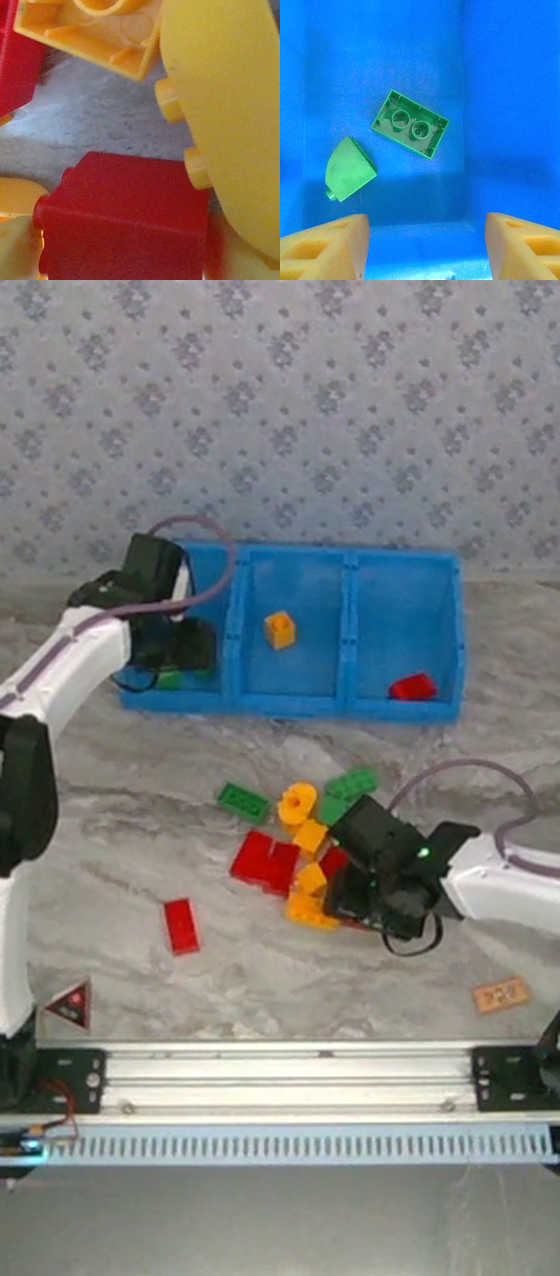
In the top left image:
* **end-effector offset to the red brick at [117, 215]:** left 0.1 centimetres, up 2.0 centimetres, back 1.5 centimetres
